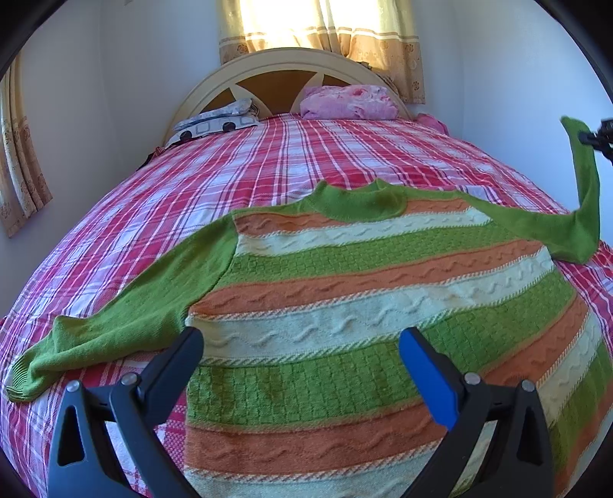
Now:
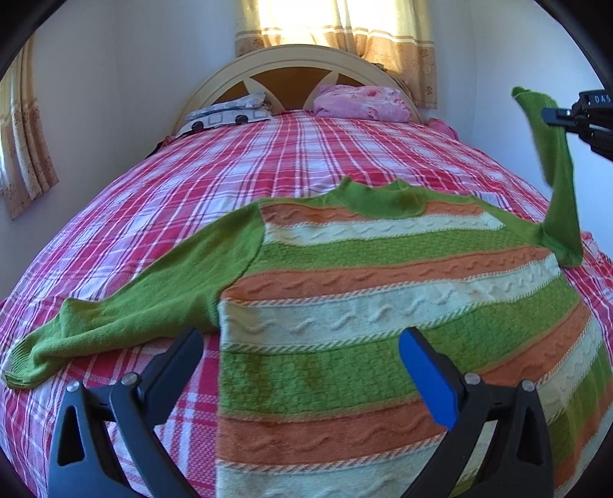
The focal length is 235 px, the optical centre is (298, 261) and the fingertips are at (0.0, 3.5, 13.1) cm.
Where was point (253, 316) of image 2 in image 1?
[218, 330]
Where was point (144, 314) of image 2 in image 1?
[122, 330]
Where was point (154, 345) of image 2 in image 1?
[134, 358]
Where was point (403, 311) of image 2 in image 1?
[369, 321]
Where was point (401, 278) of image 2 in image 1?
[369, 286]
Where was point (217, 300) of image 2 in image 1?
[185, 315]
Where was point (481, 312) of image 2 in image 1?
[457, 319]
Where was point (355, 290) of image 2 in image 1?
[318, 301]
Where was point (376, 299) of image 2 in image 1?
[340, 310]
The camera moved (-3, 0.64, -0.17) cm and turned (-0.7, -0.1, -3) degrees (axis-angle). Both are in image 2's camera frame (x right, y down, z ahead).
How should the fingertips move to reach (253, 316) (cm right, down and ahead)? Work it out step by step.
Match in image 1: (218, 330)
Lens distortion: too large to triangulate
Depth ≈ 16.7 cm
Right of the camera ≈ -3.3 cm
Down from the camera ≈ 4.1 cm
Offset = (right, down, depth) − fingertips = (-3.3, 4.1, 16.7) − (0.0, 3.5, 13.1) = (-3.3, 0.6, 3.6) cm
Would closing now pinch that exact spot? no
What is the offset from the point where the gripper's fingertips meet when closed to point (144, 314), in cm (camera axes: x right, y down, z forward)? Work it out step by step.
Match in image 1: (122, 330)
Lens distortion: too large to triangulate
Depth ≈ 16.3 cm
Right of the camera ≈ -13.0 cm
Down from the camera ≈ 4.4 cm
Offset = (right, down, depth) − fingertips = (-13.0, 4.4, 16.3) − (0.0, 3.5, 13.1) = (-13.0, 0.9, 3.2) cm
Would closing now pinch that exact spot? no
